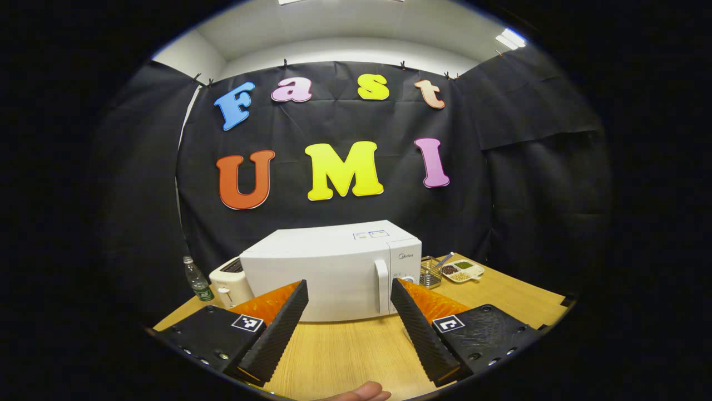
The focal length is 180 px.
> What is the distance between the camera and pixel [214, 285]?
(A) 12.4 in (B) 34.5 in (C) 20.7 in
(A) 12.4 in
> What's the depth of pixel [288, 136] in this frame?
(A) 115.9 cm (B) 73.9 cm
(B) 73.9 cm
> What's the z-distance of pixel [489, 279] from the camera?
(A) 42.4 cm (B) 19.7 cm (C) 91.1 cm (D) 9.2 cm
(A) 42.4 cm
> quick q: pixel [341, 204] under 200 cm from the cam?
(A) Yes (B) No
(A) Yes
